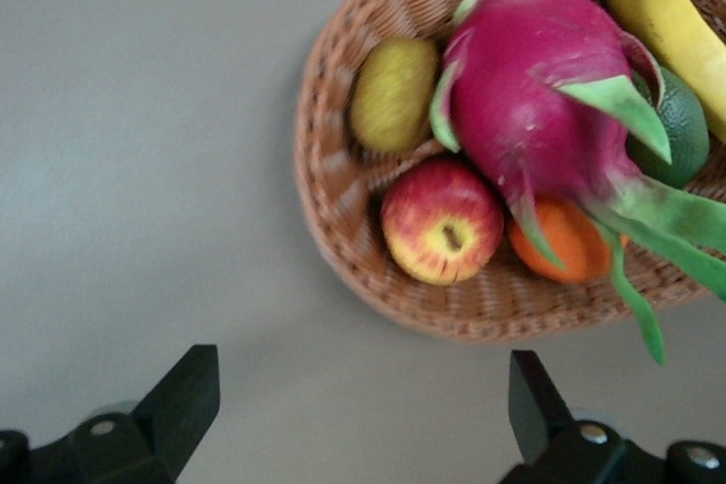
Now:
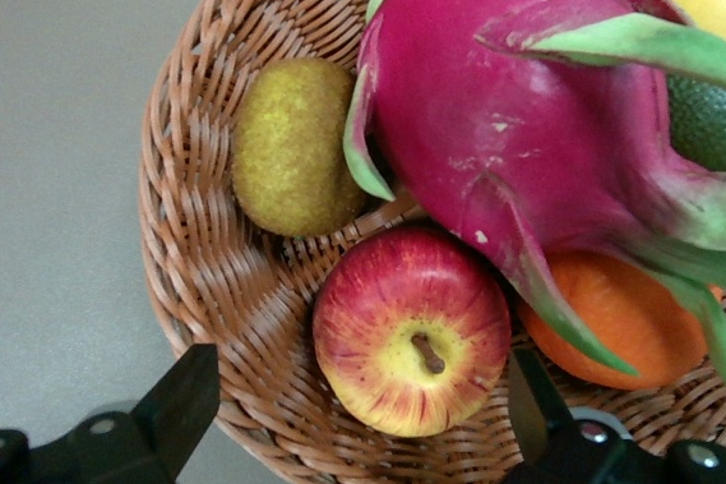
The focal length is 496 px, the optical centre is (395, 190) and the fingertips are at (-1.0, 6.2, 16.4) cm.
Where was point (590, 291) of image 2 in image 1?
[553, 221]
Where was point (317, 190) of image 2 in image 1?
[406, 132]
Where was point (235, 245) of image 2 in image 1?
[342, 148]
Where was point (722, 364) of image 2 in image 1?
[616, 282]
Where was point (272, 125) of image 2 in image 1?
[387, 86]
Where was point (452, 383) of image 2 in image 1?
[462, 259]
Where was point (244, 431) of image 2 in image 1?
[339, 256]
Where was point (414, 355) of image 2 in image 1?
[444, 238]
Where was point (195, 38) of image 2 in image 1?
[348, 11]
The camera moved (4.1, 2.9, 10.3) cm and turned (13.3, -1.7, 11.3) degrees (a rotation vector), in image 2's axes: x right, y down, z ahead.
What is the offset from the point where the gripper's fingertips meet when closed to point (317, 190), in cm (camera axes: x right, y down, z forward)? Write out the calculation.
Match in image 1: (406, 132)
Lens distortion: small
With the camera's turn undone = (406, 132) rotated by (-13.3, 1.7, -11.3) degrees = (420, 244)
Parallax in x = 420 - 317 = 103 px
Pixels from centre = 420 - 395 = 25 px
Depth = (focal length * move right - pixels from centre * move ahead) / parallax = (496 * 4.1 - 25 * 10.3) / 103 = (2033.6 - 257.5) / 103 = 1776.1 / 103 = 17.2 cm
Right of the camera = (x - centre x) * depth / focal length = (317 - 395) * 17.2 / 496 = -2.7 cm
Down from the camera = (y - centre y) * depth / focal length = (190 - 190) * 17.2 / 496 = 0.0 cm
From the fingertips = (right, down, depth) - fingertips = (-2.7, 0.0, 17.2) - (-1.0, 6.2, 16.4) = (-1.7, -6.2, 0.8) cm
Would closing now pinch that exact spot? no
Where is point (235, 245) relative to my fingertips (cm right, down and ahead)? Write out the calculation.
Match in image 1: (342, 148)
Lens distortion: small
With the camera's turn undone = (342, 148) rotated by (-13.3, 1.7, -11.3) degrees = (361, 273)
Parallax in x = 361 - 235 = 126 px
Pixels from centre = 361 - 395 = -34 px
Depth = (focal length * move right - pixels from centre * move ahead) / parallax = (496 * 4.1 - (-34) * 10.3) / 126 = (2033.6 - (-350.2)) / 126 = 2383.8 / 126 = 18.9 cm
Right of the camera = (x - centre x) * depth / focal length = (235 - 395) * 18.9 / 496 = -6.1 cm
Down from the camera = (y - centre y) * depth / focal length = (245 - 190) * 18.9 / 496 = 2.1 cm
From the fingertips = (right, down, depth) - fingertips = (-6.1, 2.1, 18.9) - (-1.0, 6.2, 16.4) = (-5.1, -4.1, 2.5) cm
Would closing now pinch that exact spot? no
